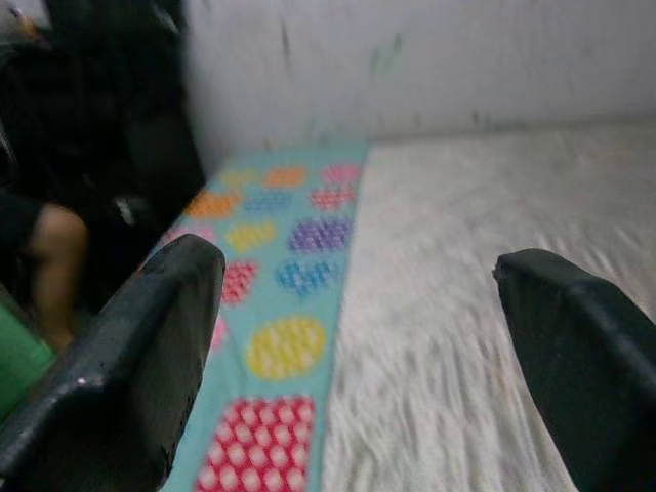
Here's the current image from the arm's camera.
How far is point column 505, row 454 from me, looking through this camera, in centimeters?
48.5 cm
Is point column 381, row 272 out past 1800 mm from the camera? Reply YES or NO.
NO
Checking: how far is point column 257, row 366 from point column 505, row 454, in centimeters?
36.6 cm
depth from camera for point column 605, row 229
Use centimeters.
81.7 cm
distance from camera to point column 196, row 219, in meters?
1.099 m
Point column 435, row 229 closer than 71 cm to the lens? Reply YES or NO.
NO
